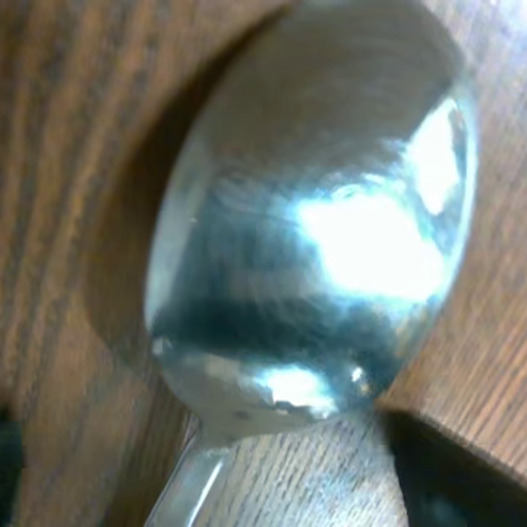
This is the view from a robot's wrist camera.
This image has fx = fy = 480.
What's the vertical misalignment between the gripper heading and the spoon located at 312,234, seen in the wrist cam? [cm]
4.8 up
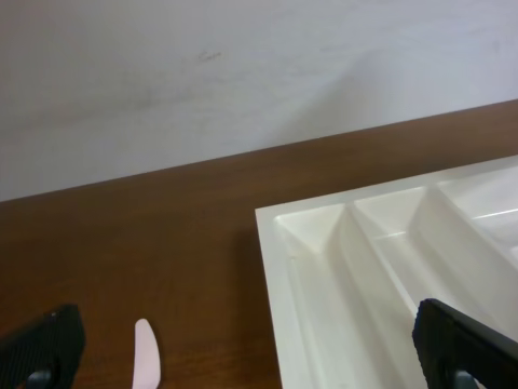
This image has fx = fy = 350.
What's the vertical misalignment between the gripper heading and the pale plastic knife, seen in the wrist cam? [cm]
17.7 down
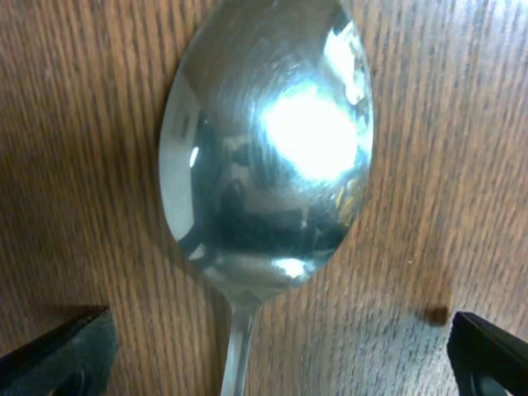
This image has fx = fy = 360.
What's the vertical misalignment between the gripper heading and the spoon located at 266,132, seen in the wrist cam? [cm]
5.2 up
